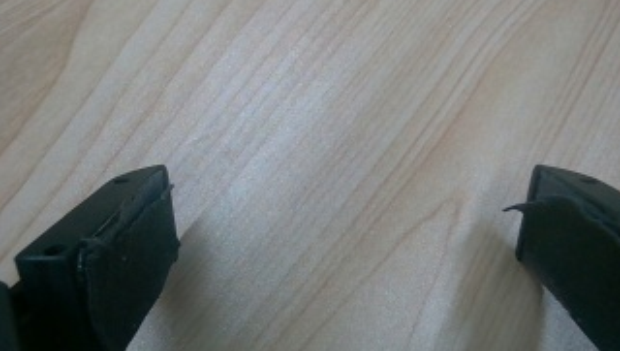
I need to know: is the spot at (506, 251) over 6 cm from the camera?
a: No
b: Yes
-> b
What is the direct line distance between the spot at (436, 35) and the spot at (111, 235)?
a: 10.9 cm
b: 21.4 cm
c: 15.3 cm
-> a
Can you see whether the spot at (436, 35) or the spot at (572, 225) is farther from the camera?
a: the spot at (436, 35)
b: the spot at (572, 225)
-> a
